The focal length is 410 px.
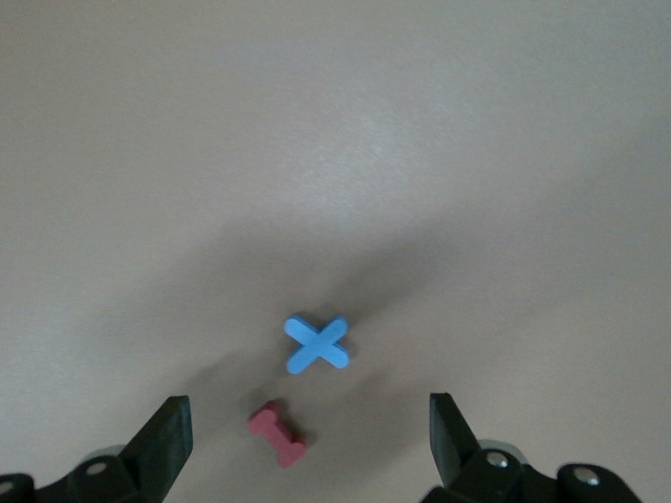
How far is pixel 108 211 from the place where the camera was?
0.205 meters

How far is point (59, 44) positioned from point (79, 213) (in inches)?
3.28

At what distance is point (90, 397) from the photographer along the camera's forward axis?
0.696 ft

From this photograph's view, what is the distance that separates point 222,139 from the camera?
0.204 metres

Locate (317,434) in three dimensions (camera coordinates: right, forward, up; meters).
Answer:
(-0.011, 0.216, -0.097)

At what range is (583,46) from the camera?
20.3cm

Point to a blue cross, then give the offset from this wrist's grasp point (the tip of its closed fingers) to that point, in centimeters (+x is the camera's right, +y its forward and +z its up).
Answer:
(319, 345), offset (0.1, 4.3, 1.3)

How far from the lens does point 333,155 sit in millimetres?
206

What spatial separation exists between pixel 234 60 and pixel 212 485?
8.78 inches

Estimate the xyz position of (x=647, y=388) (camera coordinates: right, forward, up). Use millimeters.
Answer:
(168, 218, -73)

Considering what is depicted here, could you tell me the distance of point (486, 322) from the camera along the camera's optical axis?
214 millimetres

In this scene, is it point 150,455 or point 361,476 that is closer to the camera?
point 150,455

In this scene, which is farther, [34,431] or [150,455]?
[34,431]

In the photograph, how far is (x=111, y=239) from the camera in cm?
20.6

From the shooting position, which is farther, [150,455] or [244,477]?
[244,477]

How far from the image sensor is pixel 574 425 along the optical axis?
0.718ft

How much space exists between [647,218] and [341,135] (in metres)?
0.166

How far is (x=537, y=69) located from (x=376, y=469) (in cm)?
22.6
